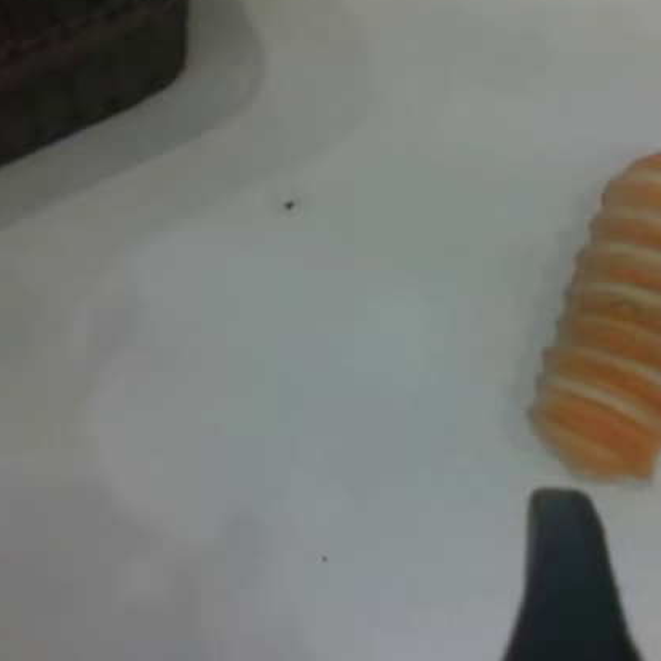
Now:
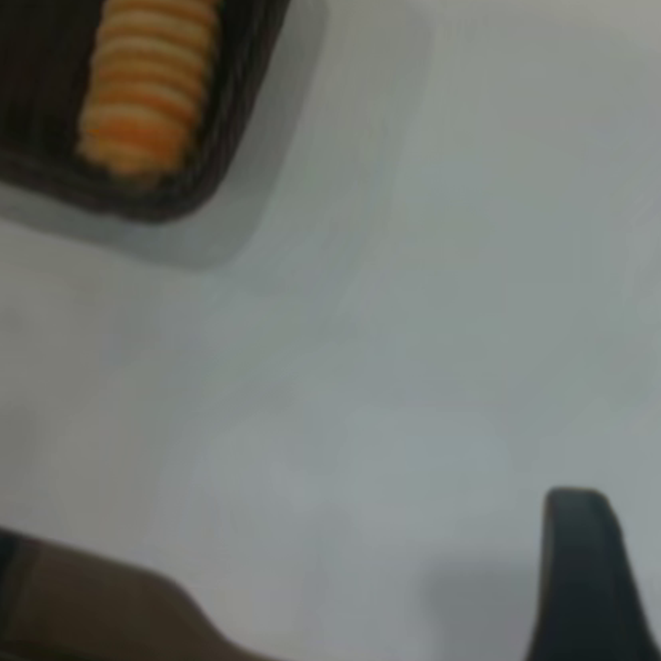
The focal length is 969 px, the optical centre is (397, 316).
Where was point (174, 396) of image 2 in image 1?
[260, 517]
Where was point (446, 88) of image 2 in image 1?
[590, 135]
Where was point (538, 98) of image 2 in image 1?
out of view
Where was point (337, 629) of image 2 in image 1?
out of view
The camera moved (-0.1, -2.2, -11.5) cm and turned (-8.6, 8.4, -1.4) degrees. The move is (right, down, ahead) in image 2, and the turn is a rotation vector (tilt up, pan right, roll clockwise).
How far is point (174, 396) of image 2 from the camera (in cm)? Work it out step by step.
In image 1: (260, 517)
Lens distortion: small
Without the rotation = (260, 517) rotated by (8.6, -8.4, 1.4) degrees = (112, 367)
Parallax in x = 112 - 174 = -62 px
Pixels from centre = 112 - 397 = -285 px
Depth = (focal length · move right - pixels from centre · move ahead) / parallax = (969 · (-0.1) - (-285) · (-11.5)) / (-62) = (-96.9 - 3277.5) / (-62) = -3374.4 / (-62) = 54.4 cm
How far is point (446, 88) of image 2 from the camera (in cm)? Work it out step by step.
In image 1: (590, 135)
Lens distortion: small
Without the rotation = (590, 135) rotated by (8.6, -8.4, 1.4) degrees = (456, -13)
Parallax in y = -13 - 88 = -101 px
Pixels from centre = -13 - 316 = -329 px
Depth = (focal length · move down - pixels from centre · move ahead) / parallax = (969 · (-2.2) - (-329) · (-11.5)) / (-101) = (-2131.8 - 3783.5) / (-101) = -5915.3 / (-101) = 58.6 cm
